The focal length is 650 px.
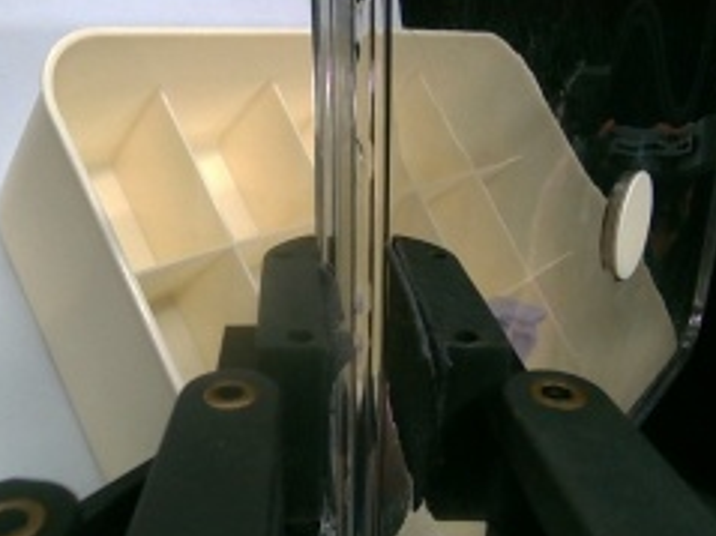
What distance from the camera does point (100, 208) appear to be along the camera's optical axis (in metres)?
0.161

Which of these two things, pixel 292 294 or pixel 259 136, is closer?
pixel 292 294

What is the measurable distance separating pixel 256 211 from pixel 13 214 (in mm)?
113

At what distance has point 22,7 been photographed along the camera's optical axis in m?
0.251

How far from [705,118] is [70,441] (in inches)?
11.35

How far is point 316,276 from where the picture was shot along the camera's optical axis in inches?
3.70

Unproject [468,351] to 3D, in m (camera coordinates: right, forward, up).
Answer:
(0.012, 0.075, -0.009)

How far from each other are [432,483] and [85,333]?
0.136m

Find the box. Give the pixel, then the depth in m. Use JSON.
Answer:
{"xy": [106, 238], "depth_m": 0.160}

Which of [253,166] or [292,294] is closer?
[292,294]

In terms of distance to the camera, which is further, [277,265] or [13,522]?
[277,265]

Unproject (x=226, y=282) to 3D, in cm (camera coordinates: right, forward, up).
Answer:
(-4.6, 22.4, -0.5)

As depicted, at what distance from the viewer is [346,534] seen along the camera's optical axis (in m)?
0.094

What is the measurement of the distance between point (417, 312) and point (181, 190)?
16.5 cm

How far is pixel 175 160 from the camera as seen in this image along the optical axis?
8.96 inches

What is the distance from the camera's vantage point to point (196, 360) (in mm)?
245

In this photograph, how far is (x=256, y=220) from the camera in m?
0.290

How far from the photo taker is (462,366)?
2.97 inches
